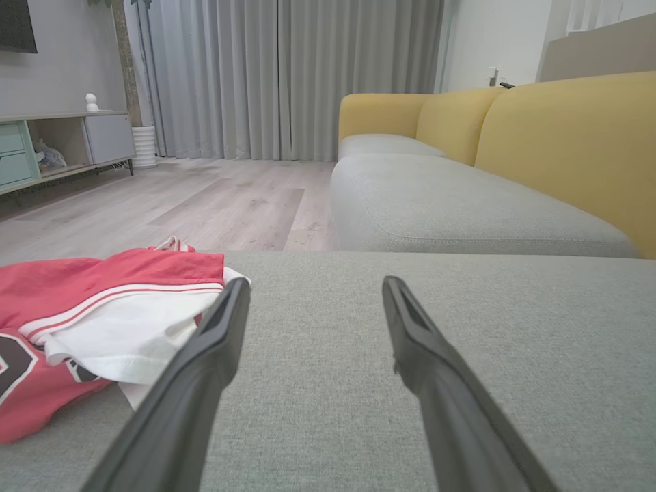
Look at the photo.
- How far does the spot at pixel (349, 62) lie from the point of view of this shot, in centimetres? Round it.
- 339cm
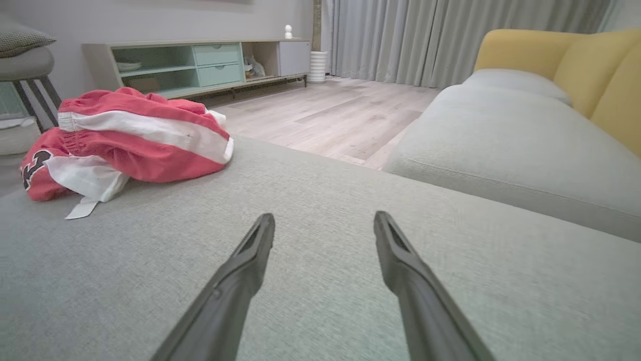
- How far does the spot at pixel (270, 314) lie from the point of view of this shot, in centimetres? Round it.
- 17cm
